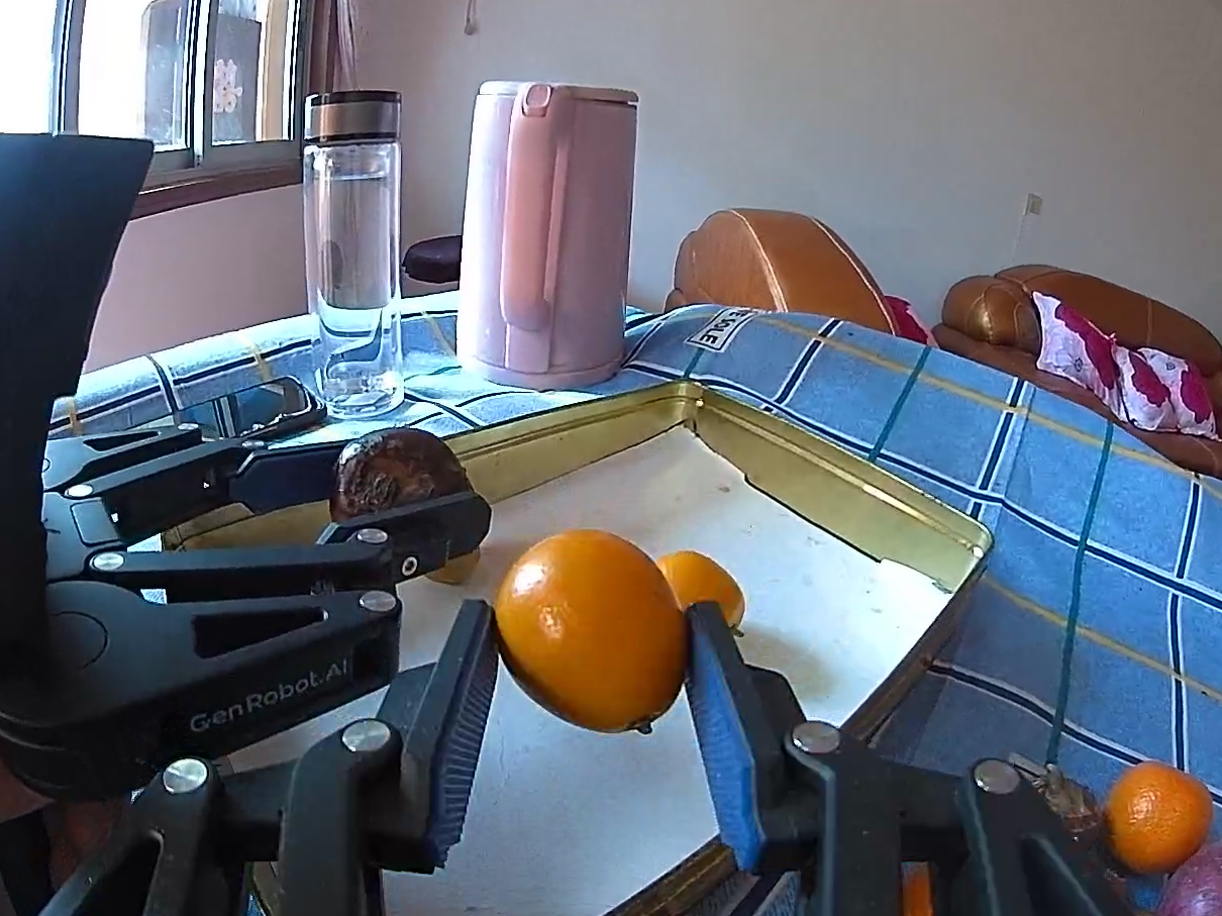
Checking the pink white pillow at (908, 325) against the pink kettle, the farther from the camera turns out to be the pink white pillow.
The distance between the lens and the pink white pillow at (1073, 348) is one thousand seven hundred sixty-seven millimetres.
